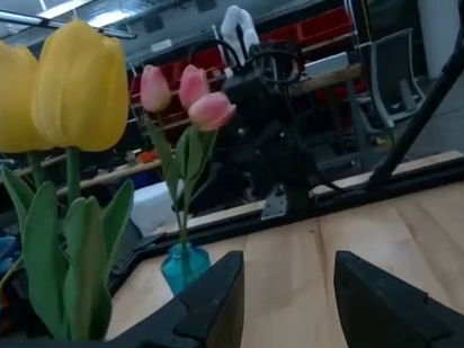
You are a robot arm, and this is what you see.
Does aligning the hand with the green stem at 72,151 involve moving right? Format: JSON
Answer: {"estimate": false}
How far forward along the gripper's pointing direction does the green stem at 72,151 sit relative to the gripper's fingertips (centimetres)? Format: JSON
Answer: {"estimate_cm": 3.7}
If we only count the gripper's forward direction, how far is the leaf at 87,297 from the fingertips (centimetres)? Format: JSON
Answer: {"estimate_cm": 2.0}
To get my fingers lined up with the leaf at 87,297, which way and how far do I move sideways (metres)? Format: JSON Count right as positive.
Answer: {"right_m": -0.077}
